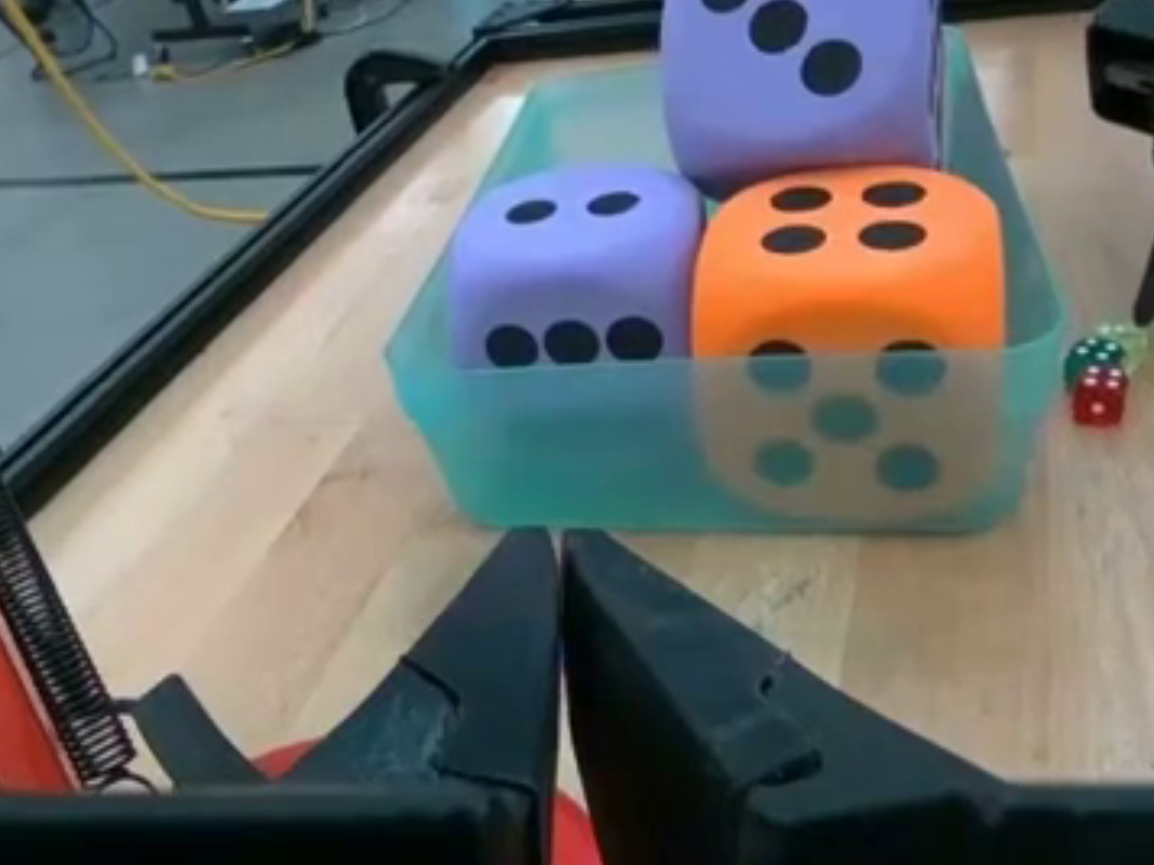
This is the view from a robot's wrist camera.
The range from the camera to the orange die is 10.6 in.
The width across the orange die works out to 3.1 in.
